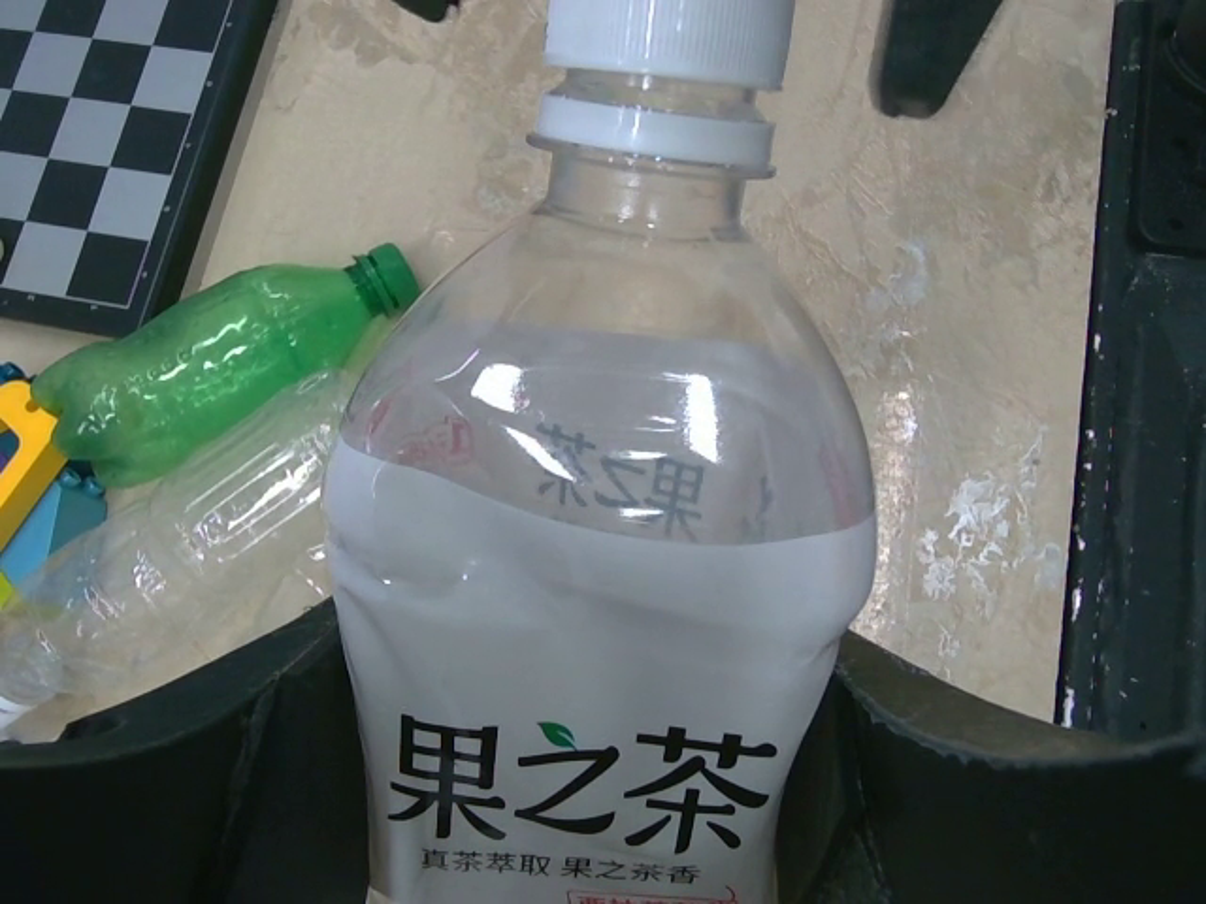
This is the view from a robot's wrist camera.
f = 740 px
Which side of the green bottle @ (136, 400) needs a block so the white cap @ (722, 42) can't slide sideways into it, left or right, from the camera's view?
right
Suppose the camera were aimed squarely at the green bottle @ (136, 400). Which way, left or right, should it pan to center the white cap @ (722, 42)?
right
